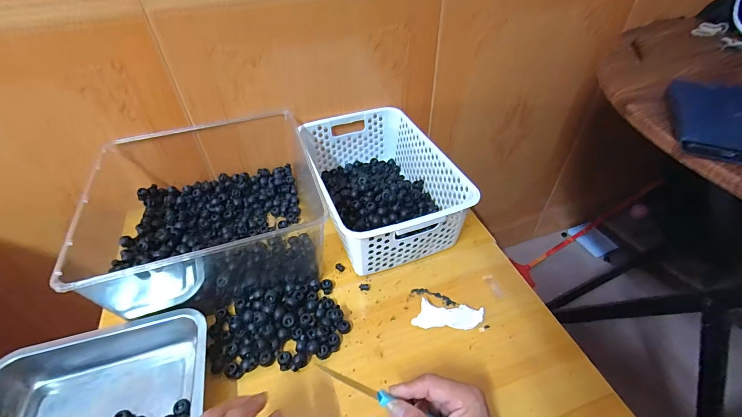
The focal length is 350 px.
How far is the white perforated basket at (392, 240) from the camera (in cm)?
60.1
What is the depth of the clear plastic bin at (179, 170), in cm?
54.2
